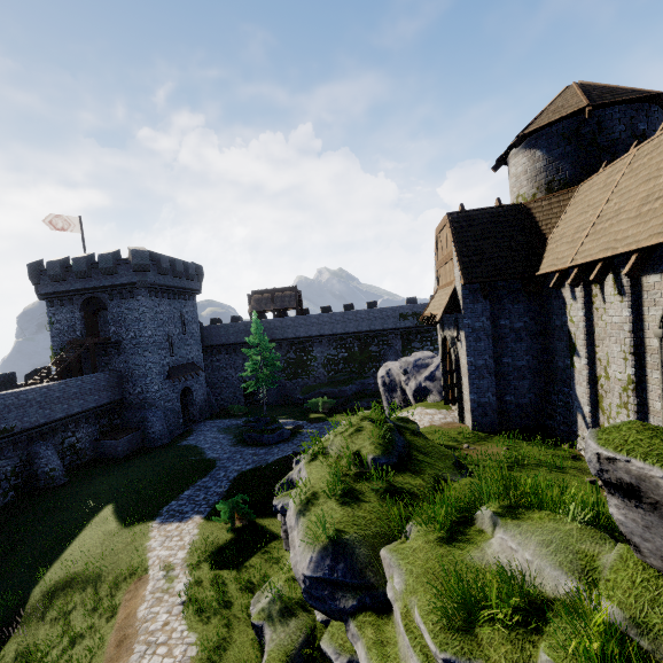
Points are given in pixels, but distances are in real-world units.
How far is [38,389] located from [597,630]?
30.5m

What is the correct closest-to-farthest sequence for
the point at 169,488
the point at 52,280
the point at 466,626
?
the point at 466,626, the point at 169,488, the point at 52,280

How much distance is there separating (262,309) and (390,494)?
124 ft

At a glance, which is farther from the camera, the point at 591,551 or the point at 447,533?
the point at 447,533

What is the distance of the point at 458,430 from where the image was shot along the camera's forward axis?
14.9 meters

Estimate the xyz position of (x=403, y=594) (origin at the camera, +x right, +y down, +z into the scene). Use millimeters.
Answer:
(1189, 4413, 6034)

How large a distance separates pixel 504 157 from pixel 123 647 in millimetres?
23955

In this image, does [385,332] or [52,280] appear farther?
[385,332]

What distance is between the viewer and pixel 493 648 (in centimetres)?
458

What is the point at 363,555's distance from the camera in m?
7.34

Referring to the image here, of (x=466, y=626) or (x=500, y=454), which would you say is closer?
(x=466, y=626)

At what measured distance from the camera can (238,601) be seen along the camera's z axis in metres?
11.8

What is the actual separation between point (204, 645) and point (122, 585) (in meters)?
6.16

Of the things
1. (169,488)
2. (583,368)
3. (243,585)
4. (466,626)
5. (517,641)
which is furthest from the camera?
(169,488)

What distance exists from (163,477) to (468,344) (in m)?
20.5

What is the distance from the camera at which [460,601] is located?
17.6 feet

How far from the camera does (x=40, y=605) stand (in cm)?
1418

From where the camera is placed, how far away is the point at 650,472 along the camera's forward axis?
157 inches

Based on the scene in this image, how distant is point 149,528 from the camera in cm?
1727

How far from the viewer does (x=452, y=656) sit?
15.4 ft

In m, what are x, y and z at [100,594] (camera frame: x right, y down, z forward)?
(-9.18, 10.47, 14.00)

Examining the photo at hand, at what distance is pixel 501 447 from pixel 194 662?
37.1 feet

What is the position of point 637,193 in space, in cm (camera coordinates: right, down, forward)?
(785, -353, 978)
